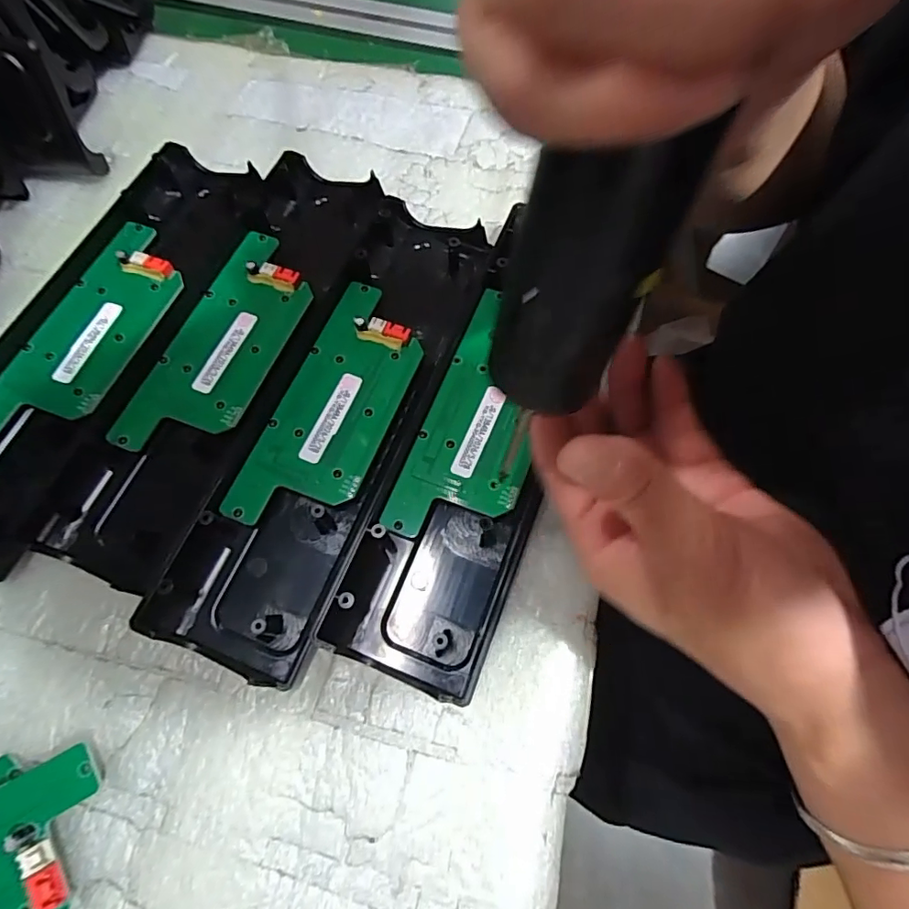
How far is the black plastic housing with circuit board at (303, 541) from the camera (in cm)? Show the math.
Edges: (476, 226), (215, 663)
Physical size ≈ 24.8 cm
Size in pixels = √((476 − 215)² + (663 − 226)²) = 509 px
Focal length ≈ 510 px
Distance from the camera = focal length × physical size ÷ size in pixels = 510 × 24.8 ÷ 509 = 24.8 cm
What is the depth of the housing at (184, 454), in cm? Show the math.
Edges: (291, 152), (136, 596)
Physical size ≈ 24.1 cm
Size in pixels = √((291 − 136)² + (596 − 152)²) = 470 px
Distance from the camera = focal length × physical size ÷ size in pixels = 510 × 24.1 ÷ 470 = 26.2 cm
